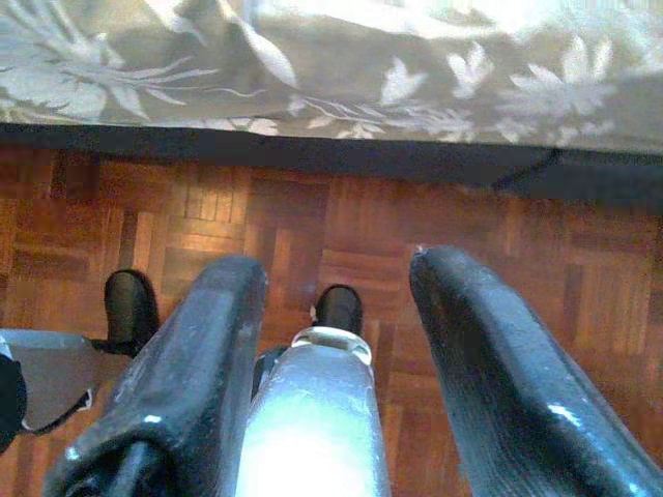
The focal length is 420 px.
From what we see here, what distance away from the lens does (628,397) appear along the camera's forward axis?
26.81 inches

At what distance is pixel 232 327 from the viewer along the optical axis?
2.65 inches

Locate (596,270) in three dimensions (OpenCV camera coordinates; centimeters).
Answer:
(44.1, 4.1, 67.4)

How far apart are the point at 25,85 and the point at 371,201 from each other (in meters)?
0.471

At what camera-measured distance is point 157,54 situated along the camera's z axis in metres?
0.302

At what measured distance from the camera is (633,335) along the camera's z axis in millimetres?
675

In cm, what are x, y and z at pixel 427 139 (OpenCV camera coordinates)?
(9.8, -10.6, 41.0)

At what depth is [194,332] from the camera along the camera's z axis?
64 millimetres

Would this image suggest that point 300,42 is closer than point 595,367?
Yes

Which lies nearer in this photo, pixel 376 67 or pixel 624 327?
pixel 376 67

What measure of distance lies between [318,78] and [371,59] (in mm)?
44

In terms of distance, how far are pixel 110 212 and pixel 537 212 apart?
2.350 feet

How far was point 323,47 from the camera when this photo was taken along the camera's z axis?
0.290 meters

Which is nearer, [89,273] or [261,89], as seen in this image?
[261,89]

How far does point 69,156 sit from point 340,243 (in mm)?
483

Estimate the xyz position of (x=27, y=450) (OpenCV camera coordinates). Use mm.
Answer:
(-519, 353, 716)

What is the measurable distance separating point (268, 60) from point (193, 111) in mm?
125

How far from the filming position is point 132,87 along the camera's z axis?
0.356 meters

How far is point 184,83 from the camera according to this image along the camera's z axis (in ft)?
1.119

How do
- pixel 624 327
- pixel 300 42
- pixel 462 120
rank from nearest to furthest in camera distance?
1. pixel 300 42
2. pixel 462 120
3. pixel 624 327

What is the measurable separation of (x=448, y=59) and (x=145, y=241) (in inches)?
22.98

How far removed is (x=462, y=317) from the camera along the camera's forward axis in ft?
0.242

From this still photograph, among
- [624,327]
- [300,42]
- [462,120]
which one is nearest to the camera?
[300,42]
